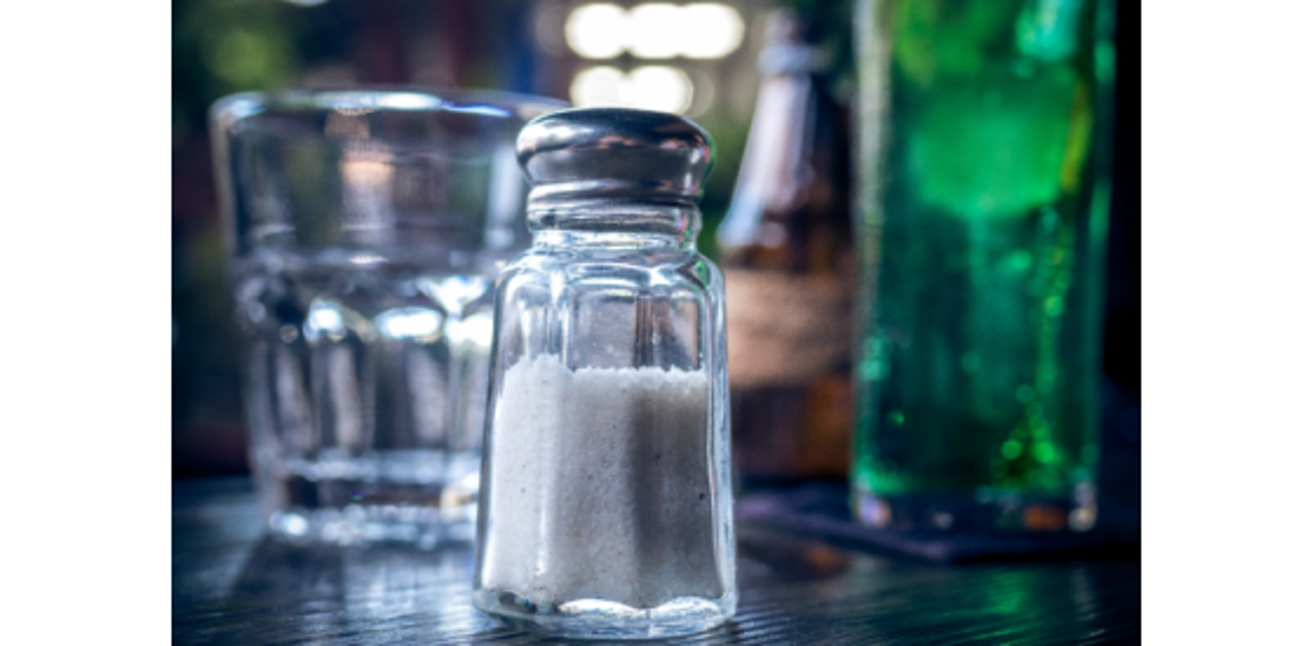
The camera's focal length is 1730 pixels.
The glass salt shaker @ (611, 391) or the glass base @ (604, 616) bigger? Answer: the glass salt shaker
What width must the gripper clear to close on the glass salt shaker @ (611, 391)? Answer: approx. 4.6 cm
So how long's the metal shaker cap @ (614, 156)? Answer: approx. 3.9 cm
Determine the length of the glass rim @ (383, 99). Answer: approx. 8.9 cm
